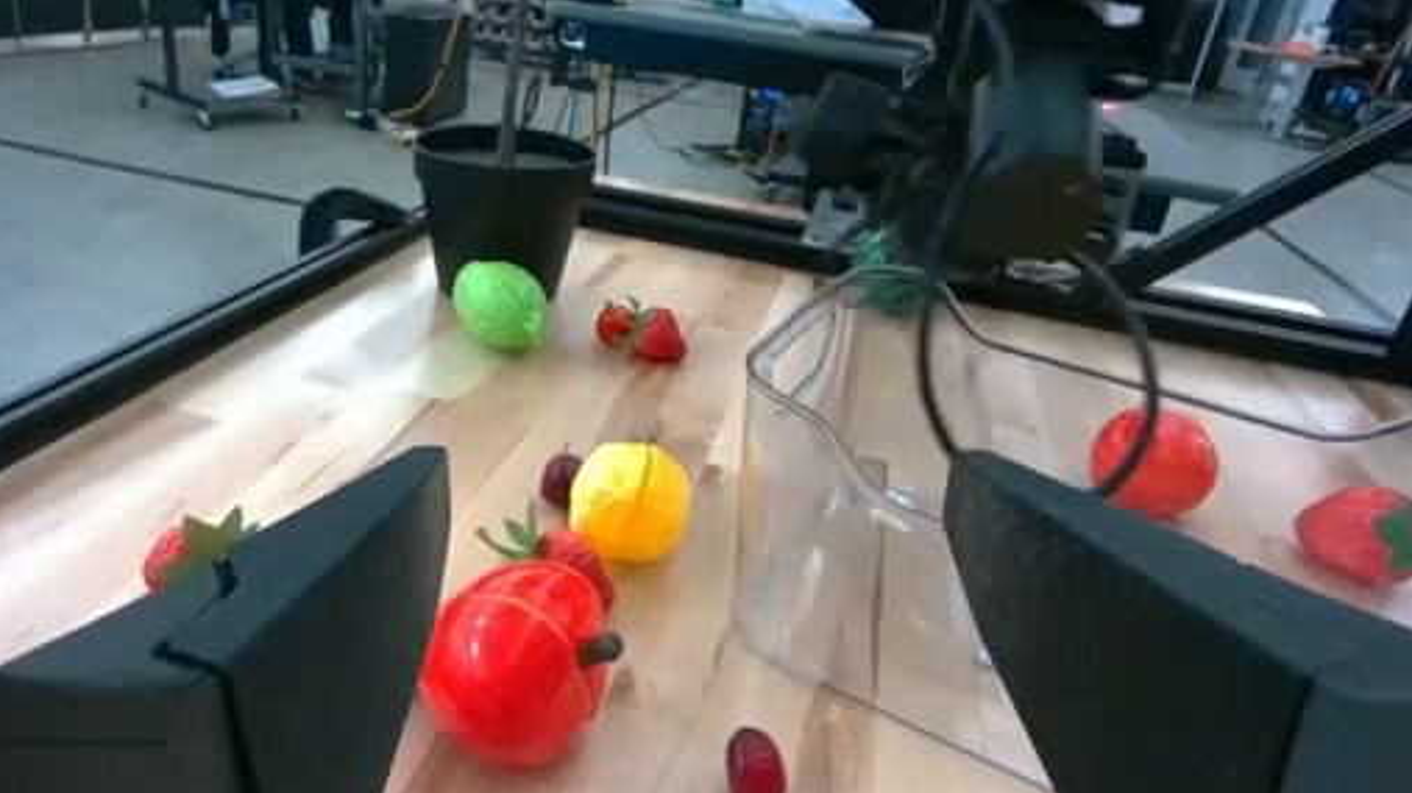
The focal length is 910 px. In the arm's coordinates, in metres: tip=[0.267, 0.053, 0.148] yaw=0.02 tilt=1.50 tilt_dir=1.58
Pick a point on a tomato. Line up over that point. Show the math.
Tomato: pixel (522, 649)
Where the gripper would land: below the image
Offset right in the image ≈ -0.026 m
Offset up in the image ≈ 0.107 m
Image right, in the arm's axes = (cos(yaw), sin(yaw)) = (cos(0.02), sin(0.02)) = (1.000, 0.020)
Image up, in the arm's axes = (-sin(yaw), cos(yaw)) = (-0.020, 1.000)
Move = offset right * image right + offset up * image up = -0.026 * (1.000, 0.020) + 0.107 * (-0.020, 1.000) = (-0.028, 0.106) m
New position = tip + move = (0.267, 0.053) + (-0.028, 0.106) = (0.239, 0.159) m
Distance to move = sqrt((-0.028)^2 + 0.106^2) = 0.110 m
Lined up to begin with (within 0.02 m)? 0.110 >= 0.02, so no
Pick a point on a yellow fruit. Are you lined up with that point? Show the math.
Yellow fruit: pixel (628, 491)
Where the gripper would land: below the image
Offset right in the image ≈ 0.006 m
Offset up in the image ≈ 0.211 m
Image right, in the arm's axes = (cos(yaw), sin(yaw)) = (cos(0.02), sin(0.02)) = (1.000, 0.020)
Image up, in the arm's axes = (-sin(yaw), cos(yaw)) = (-0.020, 1.000)
Move = offset right * image right + offset up * image up = 0.006 * (1.000, 0.020) + 0.211 * (-0.020, 1.000) = (0.002, 0.211) m
New position = tip + move = (0.267, 0.053) + (0.002, 0.211) = (0.269, 0.264) m
Distance to move = sqrt(0.002^2 + 0.211^2) = 0.211 m
Lined up (within 0.02 m)? 0.211 >= 0.02, so no
